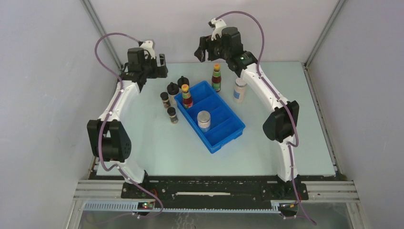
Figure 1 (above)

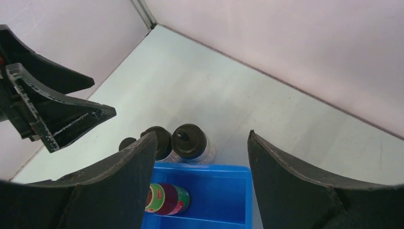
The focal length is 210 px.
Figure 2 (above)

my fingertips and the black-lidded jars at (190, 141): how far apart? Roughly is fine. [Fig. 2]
22 cm.
